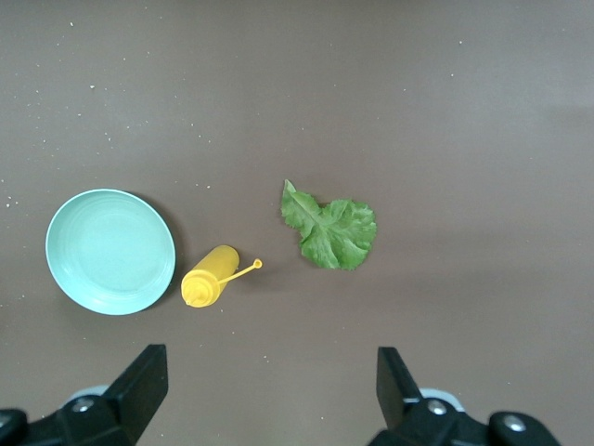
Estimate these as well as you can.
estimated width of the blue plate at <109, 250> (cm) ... 19.3
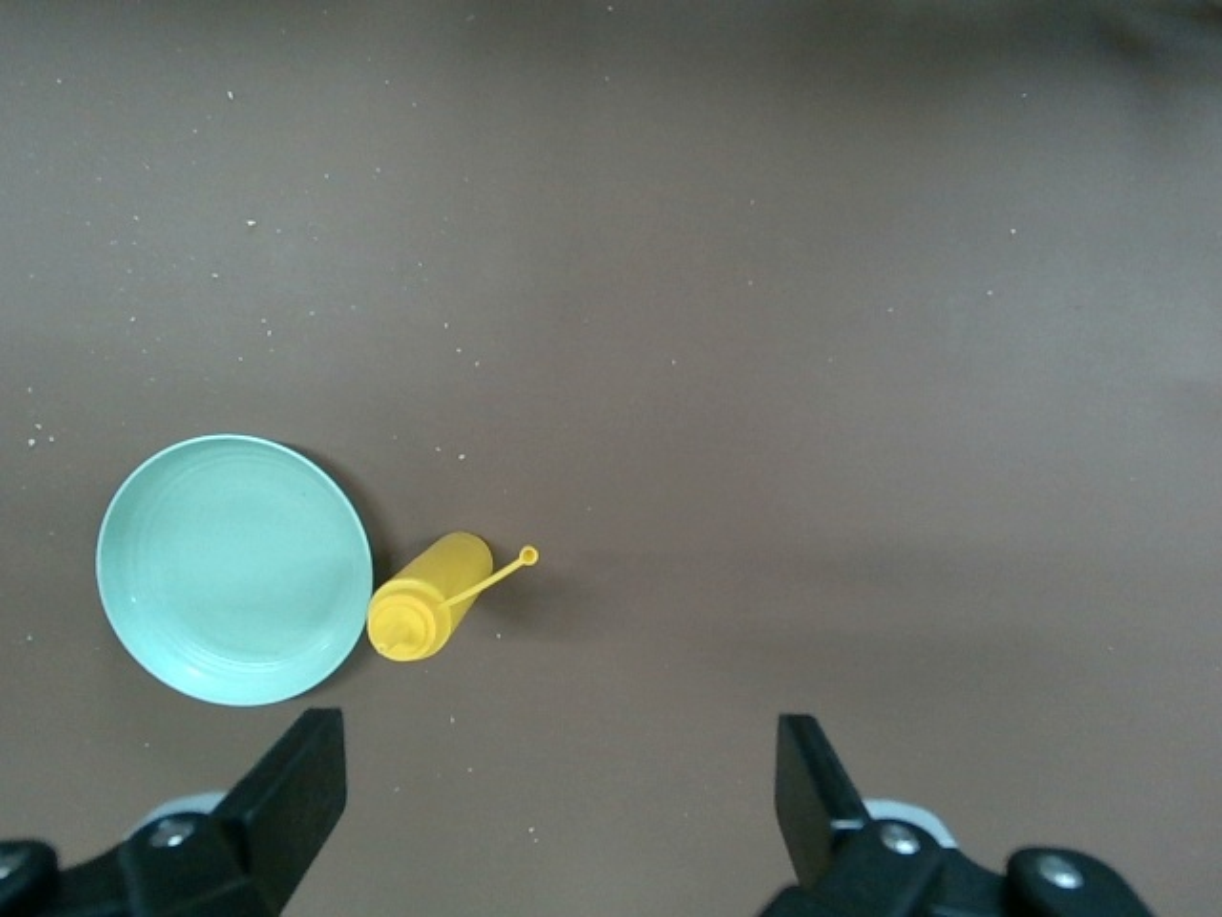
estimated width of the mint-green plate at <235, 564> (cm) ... 19.6
